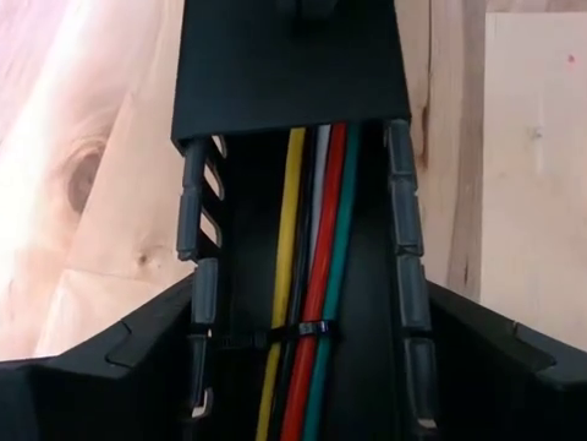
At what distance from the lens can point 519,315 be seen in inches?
4.16

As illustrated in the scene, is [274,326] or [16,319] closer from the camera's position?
[274,326]

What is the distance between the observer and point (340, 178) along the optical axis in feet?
0.36

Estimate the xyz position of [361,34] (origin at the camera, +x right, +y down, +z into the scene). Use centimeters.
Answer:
(1.6, -4.4, 9.6)

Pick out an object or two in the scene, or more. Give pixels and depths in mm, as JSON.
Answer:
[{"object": "ziptie", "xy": [289, 331], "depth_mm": 101}]

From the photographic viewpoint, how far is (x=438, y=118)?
134 millimetres

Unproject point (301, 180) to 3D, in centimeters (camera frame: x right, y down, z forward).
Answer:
(0.2, -1.1, 11.2)

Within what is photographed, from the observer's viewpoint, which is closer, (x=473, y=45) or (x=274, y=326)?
(x=274, y=326)

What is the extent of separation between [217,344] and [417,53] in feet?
0.40

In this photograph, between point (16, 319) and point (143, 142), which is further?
point (143, 142)

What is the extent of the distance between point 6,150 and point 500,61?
0.19 meters

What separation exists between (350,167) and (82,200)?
0.323ft

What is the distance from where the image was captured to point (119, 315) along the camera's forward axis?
0.12 m

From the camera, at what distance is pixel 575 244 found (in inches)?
4.45

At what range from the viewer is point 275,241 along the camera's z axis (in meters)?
0.11

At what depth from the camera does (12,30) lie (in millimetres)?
183

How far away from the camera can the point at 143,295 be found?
0.12 metres

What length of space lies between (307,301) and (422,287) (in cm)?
3.4
